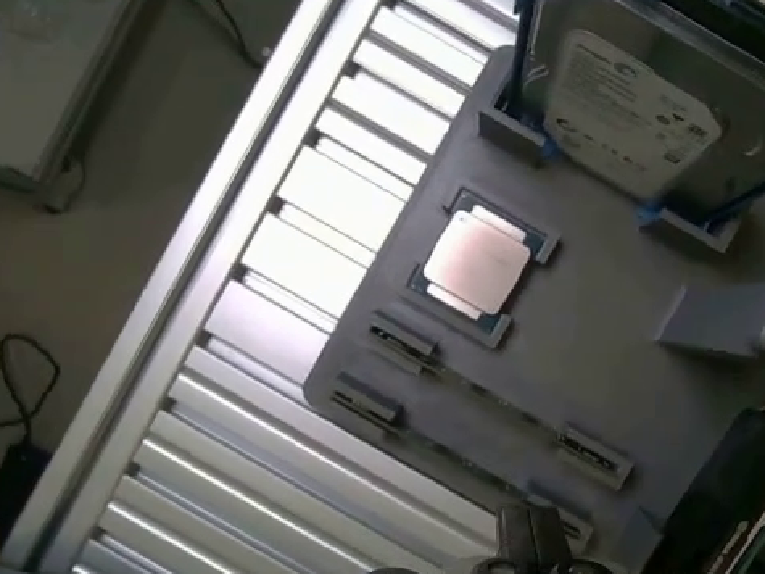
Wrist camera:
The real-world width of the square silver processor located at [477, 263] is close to 1.7 in.
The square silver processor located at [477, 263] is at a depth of 12.0 in.
